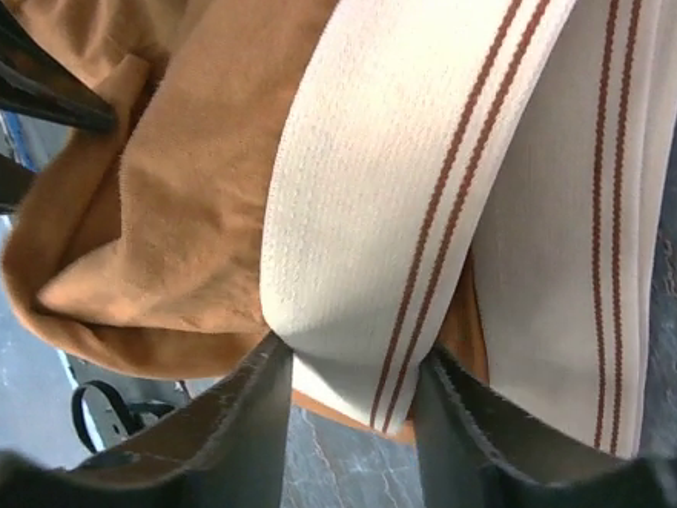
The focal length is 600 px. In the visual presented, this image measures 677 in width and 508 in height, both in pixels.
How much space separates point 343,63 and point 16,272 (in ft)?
0.394

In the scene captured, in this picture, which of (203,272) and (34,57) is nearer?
(203,272)

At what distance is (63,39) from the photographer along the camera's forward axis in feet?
0.652

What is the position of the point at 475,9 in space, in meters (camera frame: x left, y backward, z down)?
(-0.021, -0.090, -0.037)

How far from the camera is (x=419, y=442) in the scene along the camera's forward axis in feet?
0.430

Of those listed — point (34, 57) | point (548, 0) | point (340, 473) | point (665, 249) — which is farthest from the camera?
point (340, 473)

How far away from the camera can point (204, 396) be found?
104mm

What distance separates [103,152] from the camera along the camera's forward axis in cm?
18.3

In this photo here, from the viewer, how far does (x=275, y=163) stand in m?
0.111

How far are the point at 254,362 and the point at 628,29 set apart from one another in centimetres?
9.3

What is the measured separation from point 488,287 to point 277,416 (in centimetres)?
5.5

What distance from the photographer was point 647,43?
0.102 meters

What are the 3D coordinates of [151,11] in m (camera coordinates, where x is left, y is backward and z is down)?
(0.055, -0.179, -0.071)

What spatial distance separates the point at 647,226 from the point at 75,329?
0.475 feet

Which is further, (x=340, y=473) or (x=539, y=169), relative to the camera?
(x=340, y=473)

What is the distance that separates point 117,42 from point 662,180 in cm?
16.1

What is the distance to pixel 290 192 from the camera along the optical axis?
109 millimetres

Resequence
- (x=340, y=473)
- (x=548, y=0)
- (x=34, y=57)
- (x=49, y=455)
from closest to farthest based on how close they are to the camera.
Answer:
(x=548, y=0), (x=34, y=57), (x=340, y=473), (x=49, y=455)

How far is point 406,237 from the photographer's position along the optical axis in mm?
106

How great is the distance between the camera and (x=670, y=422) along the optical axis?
0.123m

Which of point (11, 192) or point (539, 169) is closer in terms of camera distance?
point (539, 169)

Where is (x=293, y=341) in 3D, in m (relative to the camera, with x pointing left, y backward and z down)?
(0.009, -0.129, 0.019)

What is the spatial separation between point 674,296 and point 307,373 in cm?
7.9
